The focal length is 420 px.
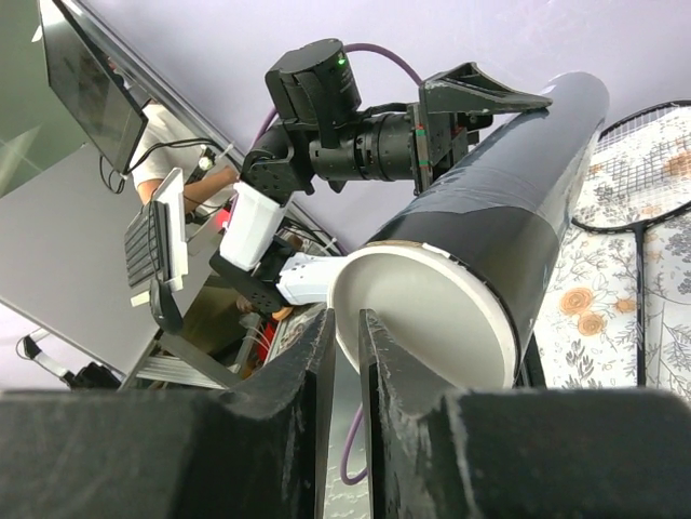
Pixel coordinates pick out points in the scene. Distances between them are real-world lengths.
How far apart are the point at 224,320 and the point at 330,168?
256.9 cm

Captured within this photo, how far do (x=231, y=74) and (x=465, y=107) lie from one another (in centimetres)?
53.3

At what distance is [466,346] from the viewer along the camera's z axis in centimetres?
13.7

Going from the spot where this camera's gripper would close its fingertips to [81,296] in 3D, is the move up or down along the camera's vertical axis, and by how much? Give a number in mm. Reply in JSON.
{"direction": "down", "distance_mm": 133}

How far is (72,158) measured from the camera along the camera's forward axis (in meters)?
2.125

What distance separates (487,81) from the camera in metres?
0.314

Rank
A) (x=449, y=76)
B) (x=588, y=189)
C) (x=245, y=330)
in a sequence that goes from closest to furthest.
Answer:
(x=449, y=76), (x=588, y=189), (x=245, y=330)

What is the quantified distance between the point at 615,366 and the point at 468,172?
0.327 m

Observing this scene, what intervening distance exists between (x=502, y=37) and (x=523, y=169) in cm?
51.2

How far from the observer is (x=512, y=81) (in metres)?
0.634

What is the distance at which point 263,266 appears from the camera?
0.605 metres

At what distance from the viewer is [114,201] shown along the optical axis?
2.174 meters

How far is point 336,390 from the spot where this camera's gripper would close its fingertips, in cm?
58.4

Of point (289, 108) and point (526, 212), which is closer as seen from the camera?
point (526, 212)

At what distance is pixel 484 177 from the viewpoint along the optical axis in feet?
0.598

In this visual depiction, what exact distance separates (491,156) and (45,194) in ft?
7.771

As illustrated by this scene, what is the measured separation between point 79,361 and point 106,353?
36.6 centimetres

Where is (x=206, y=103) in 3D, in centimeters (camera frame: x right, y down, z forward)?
(-25.0, -28.0, 73.4)

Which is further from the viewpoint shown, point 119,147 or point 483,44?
point 119,147

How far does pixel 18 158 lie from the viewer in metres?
2.983

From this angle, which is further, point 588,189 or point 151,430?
point 588,189

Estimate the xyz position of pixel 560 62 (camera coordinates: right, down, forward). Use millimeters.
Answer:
(306, -292, 606)

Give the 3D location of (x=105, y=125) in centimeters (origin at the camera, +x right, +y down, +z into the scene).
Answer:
(-41.4, -23.3, 70.8)

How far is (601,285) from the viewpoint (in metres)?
0.476

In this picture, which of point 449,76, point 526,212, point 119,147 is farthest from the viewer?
point 119,147

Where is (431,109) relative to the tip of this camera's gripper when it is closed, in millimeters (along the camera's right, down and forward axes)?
(59, -128, 149)

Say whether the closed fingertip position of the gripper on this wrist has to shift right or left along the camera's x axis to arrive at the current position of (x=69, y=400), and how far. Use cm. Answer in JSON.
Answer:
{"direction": "left", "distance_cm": 2.1}
